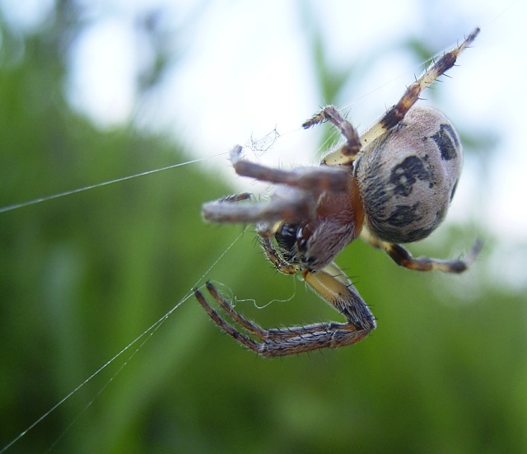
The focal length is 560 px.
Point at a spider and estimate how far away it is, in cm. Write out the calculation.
Location: (347, 208)
Edge pixels: (234, 337), (478, 30)
Apparent size = √((478 − 234)² + (337 − 30)²) = 392 px
True size ≈ 2.2 cm
Distance = focal length × true size / apparent size = 560 × 2.2 / 392 = 3.1 cm
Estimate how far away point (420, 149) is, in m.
0.03
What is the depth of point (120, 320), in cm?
3.6
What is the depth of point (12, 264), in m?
0.04
